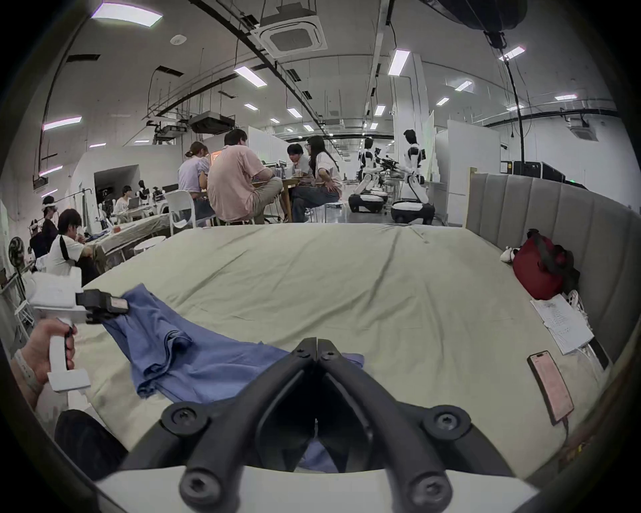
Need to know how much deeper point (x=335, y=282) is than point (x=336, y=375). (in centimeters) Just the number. 41.6
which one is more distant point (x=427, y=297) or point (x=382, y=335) point (x=427, y=297)
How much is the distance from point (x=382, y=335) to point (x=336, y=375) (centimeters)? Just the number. 27.9
